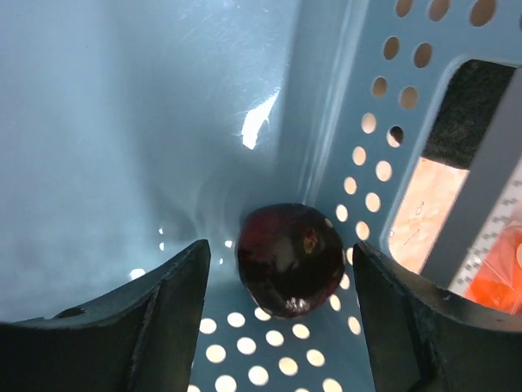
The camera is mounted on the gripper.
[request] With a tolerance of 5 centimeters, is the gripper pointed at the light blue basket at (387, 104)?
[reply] nope
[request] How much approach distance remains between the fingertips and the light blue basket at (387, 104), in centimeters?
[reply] 3.4 centimeters
